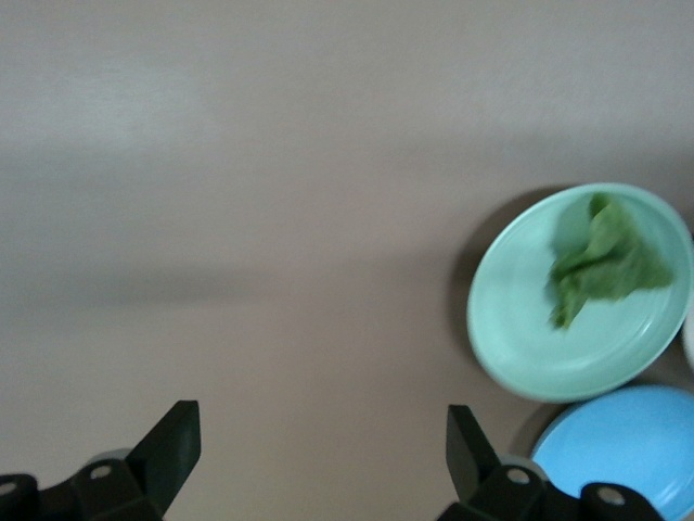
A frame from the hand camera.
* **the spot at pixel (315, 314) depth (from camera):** 0.37 m
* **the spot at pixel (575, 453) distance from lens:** 0.42 m
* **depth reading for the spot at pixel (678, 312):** 0.35 m
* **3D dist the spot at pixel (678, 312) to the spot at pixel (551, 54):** 0.24 m
